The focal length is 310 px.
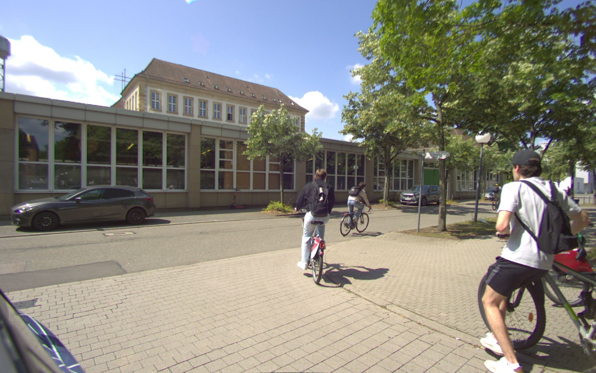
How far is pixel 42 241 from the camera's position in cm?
949

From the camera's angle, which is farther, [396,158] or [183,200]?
[396,158]

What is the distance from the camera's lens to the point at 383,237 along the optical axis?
11295 millimetres

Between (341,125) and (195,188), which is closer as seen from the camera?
(195,188)

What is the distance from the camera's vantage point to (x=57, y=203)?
36.2 ft

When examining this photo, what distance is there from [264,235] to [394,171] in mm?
14892

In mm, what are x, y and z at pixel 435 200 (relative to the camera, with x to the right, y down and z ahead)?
(11904, 1219, 25864)

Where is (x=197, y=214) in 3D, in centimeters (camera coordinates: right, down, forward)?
(-528, 156, 1702)

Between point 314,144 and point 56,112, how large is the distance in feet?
40.3

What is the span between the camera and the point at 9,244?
29.2 feet

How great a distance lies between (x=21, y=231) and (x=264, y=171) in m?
12.7

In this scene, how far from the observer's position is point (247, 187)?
19.5 m

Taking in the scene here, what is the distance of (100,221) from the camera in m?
11.0

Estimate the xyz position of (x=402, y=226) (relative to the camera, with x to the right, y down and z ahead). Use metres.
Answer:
(5.08, 1.84, 14.38)

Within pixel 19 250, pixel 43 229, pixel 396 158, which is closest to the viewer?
pixel 19 250

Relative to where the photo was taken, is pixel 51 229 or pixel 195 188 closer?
pixel 51 229

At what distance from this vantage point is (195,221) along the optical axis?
14.6 meters

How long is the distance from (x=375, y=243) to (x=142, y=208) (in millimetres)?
8717

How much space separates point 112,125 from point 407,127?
17270 millimetres

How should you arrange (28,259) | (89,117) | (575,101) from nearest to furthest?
(28,259) < (89,117) < (575,101)

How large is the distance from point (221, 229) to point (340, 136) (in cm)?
1227

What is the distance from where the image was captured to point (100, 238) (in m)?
10.1

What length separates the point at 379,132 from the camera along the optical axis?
20.5 meters
